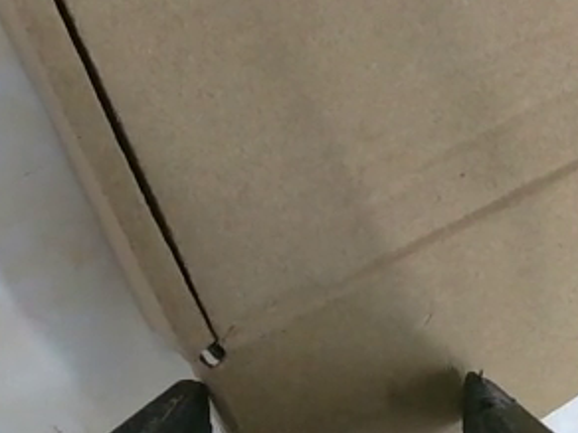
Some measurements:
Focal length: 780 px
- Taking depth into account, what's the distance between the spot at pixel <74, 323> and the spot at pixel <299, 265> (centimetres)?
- 6.2 centimeters
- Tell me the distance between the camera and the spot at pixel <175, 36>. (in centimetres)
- 11.8 centimeters
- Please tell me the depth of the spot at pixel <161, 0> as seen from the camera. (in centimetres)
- 11.7 centimeters
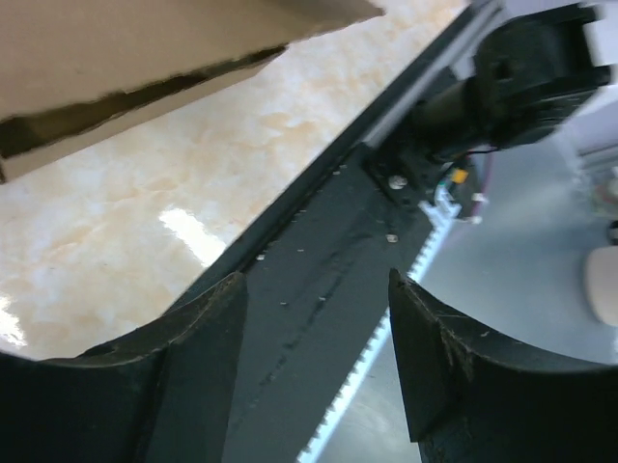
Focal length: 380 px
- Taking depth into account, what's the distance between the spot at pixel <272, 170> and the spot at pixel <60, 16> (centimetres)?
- 16.8 centimeters
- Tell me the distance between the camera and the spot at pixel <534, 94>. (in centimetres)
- 26.1 centimeters
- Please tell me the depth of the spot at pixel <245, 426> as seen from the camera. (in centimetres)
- 23.7 centimeters
